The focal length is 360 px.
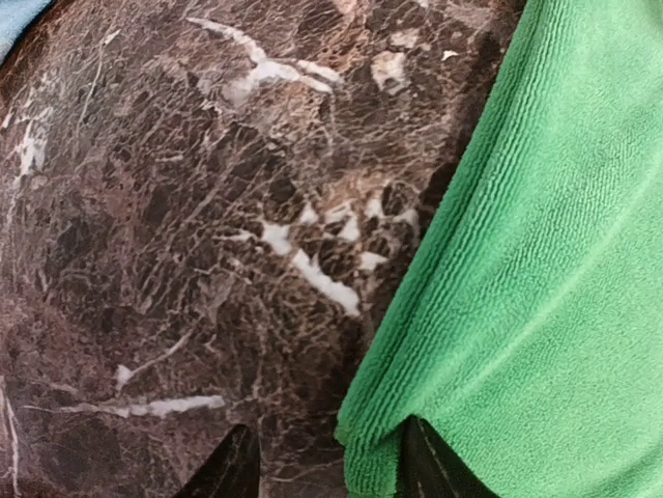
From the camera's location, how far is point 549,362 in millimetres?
83

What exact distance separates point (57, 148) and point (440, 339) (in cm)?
16.3

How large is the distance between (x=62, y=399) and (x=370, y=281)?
14.0 cm

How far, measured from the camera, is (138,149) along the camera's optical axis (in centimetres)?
11.5

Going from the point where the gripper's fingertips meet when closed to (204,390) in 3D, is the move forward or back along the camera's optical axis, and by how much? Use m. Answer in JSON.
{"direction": "forward", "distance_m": 0.017}

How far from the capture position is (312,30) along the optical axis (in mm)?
109

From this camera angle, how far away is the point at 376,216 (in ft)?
0.346

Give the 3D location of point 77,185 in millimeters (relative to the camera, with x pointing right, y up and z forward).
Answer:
(-98, 26, 117)

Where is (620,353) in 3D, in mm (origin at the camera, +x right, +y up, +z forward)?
(92, -32, 80)

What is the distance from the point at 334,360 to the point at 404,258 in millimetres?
38

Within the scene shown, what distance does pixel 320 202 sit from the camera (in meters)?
0.107

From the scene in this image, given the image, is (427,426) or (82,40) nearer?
(427,426)

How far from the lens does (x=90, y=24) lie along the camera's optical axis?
0.397 feet

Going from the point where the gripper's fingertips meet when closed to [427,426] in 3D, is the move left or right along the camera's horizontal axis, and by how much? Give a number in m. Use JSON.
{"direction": "right", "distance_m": 0.025}

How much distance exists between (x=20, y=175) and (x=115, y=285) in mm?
82

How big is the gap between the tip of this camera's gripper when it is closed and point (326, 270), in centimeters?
5.0

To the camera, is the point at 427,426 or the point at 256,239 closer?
the point at 427,426

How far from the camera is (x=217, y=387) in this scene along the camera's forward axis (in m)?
0.109

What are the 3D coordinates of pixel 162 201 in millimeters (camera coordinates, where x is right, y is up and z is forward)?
(-55, 17, 113)

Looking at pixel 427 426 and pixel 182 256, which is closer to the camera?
pixel 427 426

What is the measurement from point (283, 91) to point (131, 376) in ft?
0.376

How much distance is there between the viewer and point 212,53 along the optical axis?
11.3 cm

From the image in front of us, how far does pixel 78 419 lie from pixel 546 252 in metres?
0.183

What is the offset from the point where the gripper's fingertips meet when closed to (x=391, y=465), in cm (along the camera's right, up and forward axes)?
(1.7, -0.7, -0.5)

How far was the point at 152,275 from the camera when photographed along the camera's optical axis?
11.3 cm
